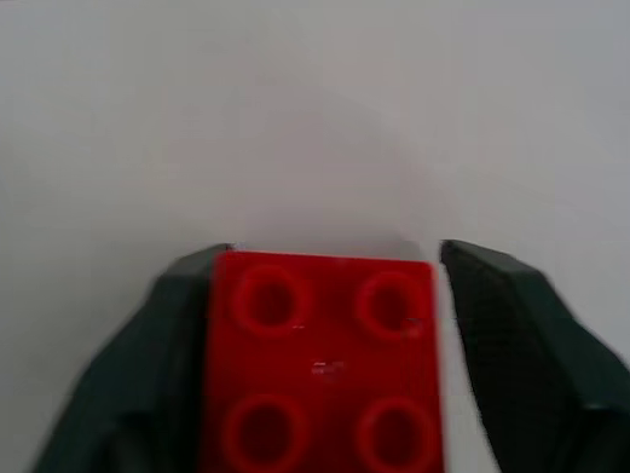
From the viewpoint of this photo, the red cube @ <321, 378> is 7 cm away.
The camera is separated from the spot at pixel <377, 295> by 8 cm.
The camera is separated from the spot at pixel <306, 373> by 7 cm.
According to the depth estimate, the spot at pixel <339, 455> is 7 cm from the camera.
